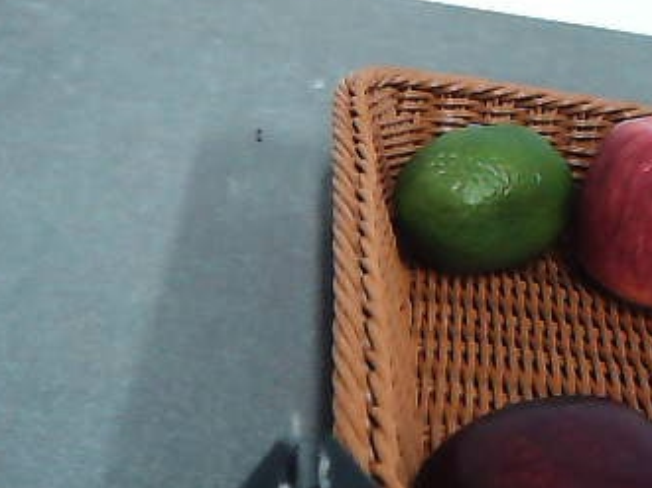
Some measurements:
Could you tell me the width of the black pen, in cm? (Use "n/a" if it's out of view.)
n/a
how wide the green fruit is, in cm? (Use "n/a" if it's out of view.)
7.0 cm or so.
